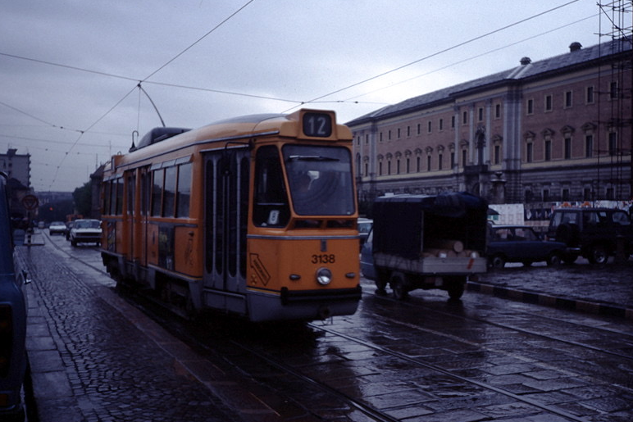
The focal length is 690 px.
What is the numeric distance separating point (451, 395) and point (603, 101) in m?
52.0

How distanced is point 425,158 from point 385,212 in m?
61.1

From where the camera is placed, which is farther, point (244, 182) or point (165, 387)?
point (244, 182)

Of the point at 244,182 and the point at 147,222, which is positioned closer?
the point at 244,182

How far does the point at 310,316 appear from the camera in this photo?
850cm

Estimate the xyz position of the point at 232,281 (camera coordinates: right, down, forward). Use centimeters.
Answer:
(-109, 91, 897)

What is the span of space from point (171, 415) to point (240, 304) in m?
3.01

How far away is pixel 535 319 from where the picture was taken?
11.6 metres

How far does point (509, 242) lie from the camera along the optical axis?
22857 millimetres

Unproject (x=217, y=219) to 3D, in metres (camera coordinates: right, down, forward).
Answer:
(-1.32, 0.11, 9.27)

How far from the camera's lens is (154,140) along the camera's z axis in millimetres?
13399

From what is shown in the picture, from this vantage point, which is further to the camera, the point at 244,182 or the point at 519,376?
the point at 244,182

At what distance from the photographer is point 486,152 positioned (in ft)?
215

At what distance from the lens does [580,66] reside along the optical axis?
179 ft

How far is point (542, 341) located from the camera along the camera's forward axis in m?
9.43

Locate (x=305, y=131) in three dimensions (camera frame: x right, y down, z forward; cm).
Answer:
(-14, -98, 856)

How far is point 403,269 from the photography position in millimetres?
14352

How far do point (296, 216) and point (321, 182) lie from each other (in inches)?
24.4

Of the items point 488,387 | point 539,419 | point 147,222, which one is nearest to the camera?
point 539,419

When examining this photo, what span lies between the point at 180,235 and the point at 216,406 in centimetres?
441

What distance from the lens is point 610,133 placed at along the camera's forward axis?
174ft

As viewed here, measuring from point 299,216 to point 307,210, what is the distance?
0.16m

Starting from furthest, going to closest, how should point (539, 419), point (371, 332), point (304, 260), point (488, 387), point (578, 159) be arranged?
point (578, 159) → point (371, 332) → point (304, 260) → point (488, 387) → point (539, 419)
